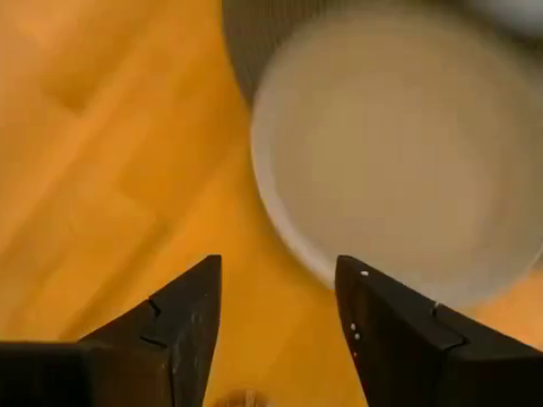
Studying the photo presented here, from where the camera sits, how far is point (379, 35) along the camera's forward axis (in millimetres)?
244

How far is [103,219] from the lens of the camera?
21.4 cm

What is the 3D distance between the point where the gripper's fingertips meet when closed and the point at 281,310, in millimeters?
118

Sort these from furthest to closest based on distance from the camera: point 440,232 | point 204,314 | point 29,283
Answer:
point 440,232
point 29,283
point 204,314

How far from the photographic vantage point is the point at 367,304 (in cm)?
8.3

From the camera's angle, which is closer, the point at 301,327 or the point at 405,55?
the point at 301,327

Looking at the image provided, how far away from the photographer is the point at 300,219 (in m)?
0.217

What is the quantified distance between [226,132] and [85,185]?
93 millimetres

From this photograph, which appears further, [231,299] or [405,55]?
[405,55]

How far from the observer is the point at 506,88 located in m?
0.250

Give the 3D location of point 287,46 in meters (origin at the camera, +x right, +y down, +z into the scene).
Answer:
(0.010, -0.096, 0.226)

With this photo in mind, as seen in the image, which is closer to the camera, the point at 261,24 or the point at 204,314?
the point at 204,314

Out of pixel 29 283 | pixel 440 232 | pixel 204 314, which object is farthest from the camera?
pixel 440 232

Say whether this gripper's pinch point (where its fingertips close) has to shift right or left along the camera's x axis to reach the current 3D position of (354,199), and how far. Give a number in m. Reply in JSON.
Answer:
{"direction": "right", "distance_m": 0.049}

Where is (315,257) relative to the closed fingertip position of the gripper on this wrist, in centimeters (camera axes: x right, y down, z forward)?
(2.3, 1.1, 10.4)

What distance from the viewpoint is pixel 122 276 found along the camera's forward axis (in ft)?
0.691

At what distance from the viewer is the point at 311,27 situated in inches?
9.09

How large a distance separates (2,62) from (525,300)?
36.2 cm

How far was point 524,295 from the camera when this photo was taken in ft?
0.785

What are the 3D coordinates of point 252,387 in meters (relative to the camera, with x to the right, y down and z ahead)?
(-0.011, 0.107, 0.212)

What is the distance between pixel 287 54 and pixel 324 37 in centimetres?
2.8

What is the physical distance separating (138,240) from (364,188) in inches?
5.56

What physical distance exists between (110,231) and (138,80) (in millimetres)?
97

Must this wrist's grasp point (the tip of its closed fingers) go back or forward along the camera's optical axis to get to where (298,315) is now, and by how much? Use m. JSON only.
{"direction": "forward", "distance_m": 0.110}

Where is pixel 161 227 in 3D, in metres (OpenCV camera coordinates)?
(-0.067, 0.015, 0.217)

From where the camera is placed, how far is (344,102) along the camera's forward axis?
0.236 metres

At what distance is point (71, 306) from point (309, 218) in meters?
0.149
